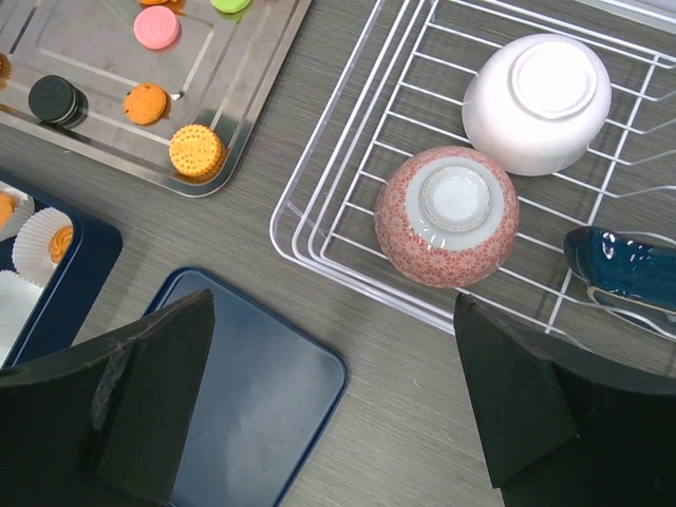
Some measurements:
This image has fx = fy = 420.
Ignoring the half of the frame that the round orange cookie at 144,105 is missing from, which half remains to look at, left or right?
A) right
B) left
B
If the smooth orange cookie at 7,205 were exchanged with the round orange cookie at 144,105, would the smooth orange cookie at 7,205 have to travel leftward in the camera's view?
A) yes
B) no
B
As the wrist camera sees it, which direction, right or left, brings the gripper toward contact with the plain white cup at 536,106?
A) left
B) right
B
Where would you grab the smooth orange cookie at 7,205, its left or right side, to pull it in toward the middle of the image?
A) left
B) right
B
